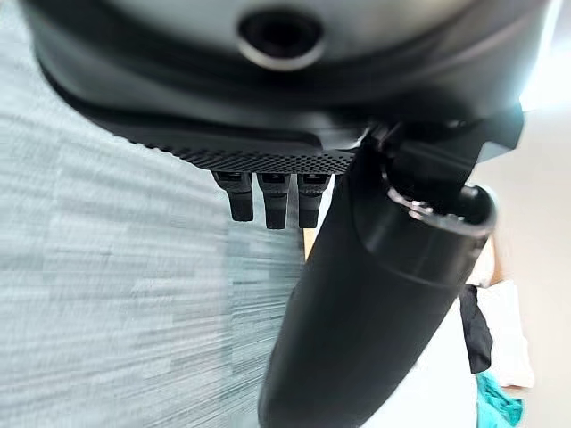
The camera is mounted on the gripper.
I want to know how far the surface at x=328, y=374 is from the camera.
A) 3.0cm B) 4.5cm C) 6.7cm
C
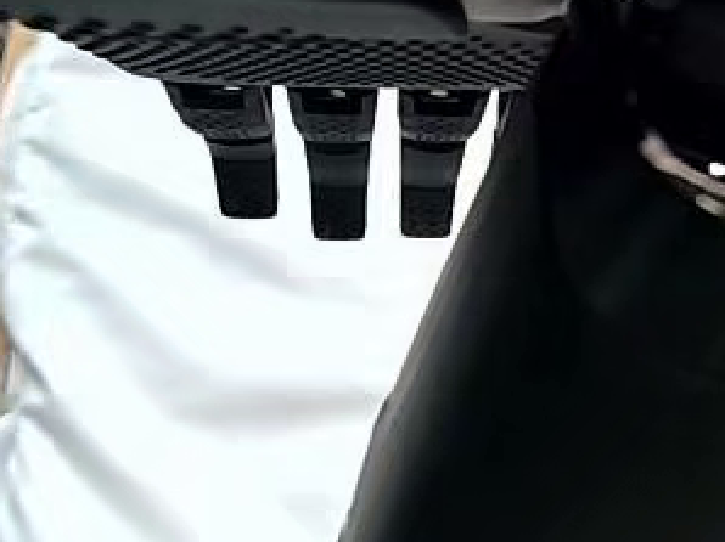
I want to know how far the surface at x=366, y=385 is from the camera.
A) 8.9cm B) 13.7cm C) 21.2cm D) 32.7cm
D
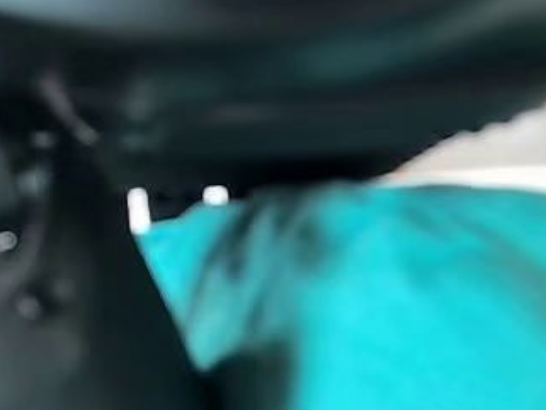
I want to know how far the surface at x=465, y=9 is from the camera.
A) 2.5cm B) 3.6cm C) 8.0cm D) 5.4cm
D
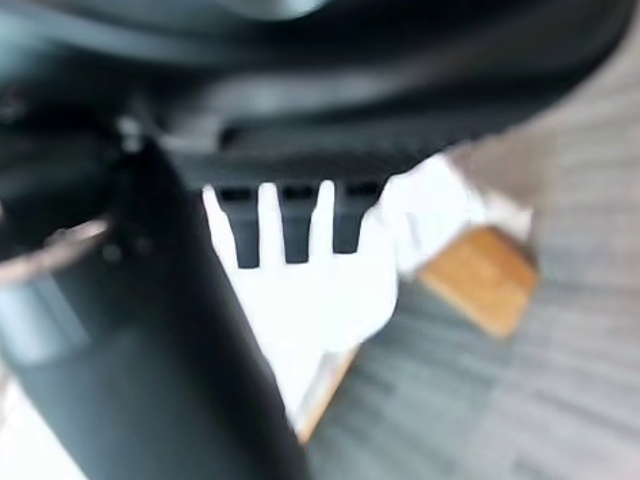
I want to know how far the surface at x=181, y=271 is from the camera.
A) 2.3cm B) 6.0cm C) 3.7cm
B
